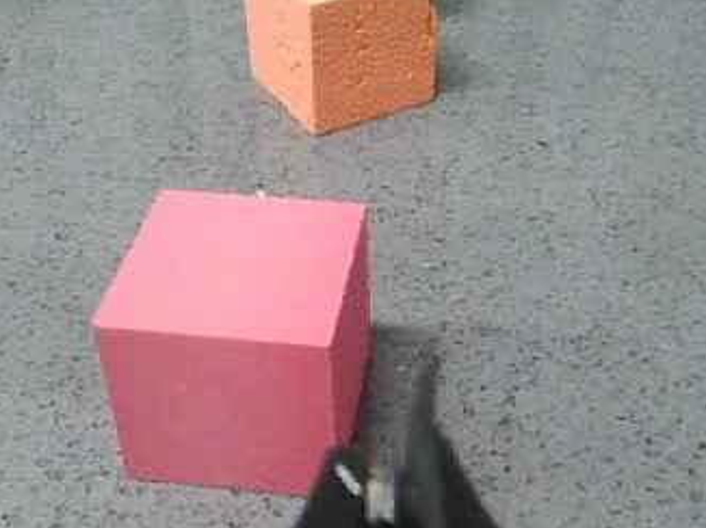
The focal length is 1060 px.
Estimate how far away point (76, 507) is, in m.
0.298
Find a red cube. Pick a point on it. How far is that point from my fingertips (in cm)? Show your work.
Where the fingertips would meet: at (397, 525), depth ≈ 11.7 cm
Red cube: at (234, 312), depth ≈ 27.1 cm
Ahead = object depth − fingertip depth = 27.1 − 11.7 = 15.4 cm
Right of the fingertips ≈ -3.7 cm
Down from the fingertips ≈ -1.2 cm
Distance = √(ahead² + right² + down²) = √(15.4² + (-3.7)² + (-1.2)²) = 15.9 cm
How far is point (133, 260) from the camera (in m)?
0.288
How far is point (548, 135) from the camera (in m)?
0.445
